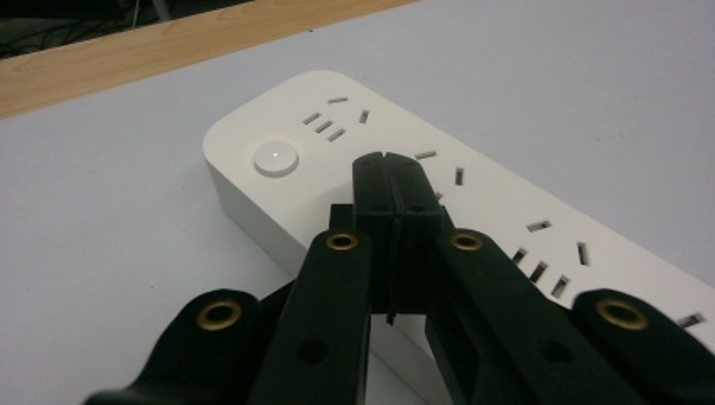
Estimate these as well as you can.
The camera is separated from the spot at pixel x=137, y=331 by 0.122 meters.
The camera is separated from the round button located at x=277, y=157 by 0.122 meters.
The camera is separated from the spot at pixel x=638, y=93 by 0.209 meters.
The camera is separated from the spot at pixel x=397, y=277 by 0.083 meters.
